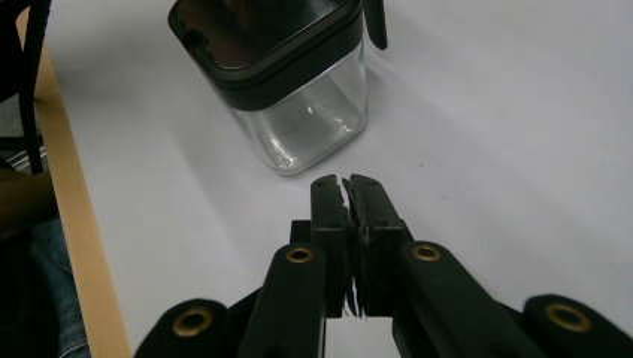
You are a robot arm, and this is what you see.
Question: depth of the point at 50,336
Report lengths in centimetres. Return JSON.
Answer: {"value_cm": 25.8}

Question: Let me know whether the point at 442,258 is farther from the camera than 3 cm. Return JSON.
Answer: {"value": true}

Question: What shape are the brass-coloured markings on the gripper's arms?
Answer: Rings

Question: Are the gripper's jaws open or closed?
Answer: The gripper's jaws are closed.

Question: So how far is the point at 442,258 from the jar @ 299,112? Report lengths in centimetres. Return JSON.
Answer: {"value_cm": 10.4}

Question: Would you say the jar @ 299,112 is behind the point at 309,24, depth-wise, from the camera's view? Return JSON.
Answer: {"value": true}

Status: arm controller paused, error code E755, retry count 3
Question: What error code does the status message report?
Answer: E755

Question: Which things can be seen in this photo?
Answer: A clear container with a black lid, a white tabletop with a wooden edge, a black gripper, and part of a person

